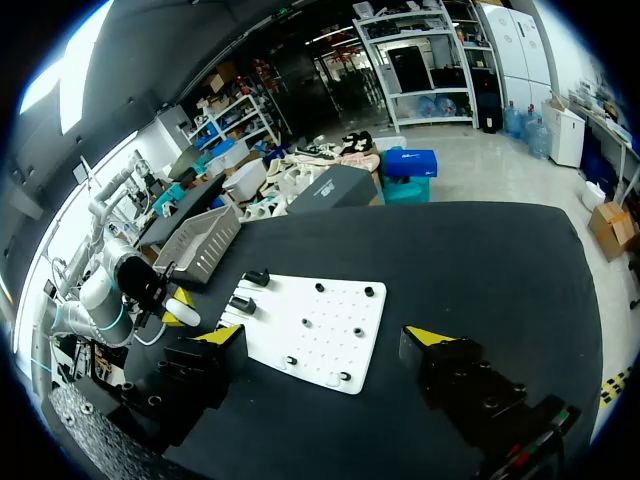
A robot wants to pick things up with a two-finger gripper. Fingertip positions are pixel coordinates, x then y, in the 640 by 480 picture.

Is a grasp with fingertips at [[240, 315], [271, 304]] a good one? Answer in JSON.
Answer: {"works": false, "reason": "slips"}

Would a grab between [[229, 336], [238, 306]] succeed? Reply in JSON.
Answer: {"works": false, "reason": "finger_hits_object"}

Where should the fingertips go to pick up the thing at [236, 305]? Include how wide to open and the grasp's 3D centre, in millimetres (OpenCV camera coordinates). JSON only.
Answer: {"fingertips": [[242, 323], [252, 293]], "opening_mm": 63, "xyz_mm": [-140, 104, 354]}

